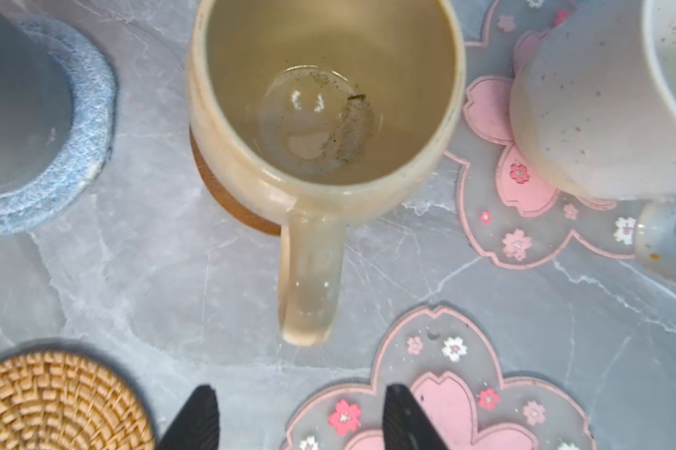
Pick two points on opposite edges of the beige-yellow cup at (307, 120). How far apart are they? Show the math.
Actual size ≈ 7.9 cm
Endpoints: (191, 46), (415, 188)
Size in pixels = √((415 − 191)² + (188 − 46)²) = 265 px
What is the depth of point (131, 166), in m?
0.216
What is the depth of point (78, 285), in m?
0.206
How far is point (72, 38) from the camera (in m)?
0.217
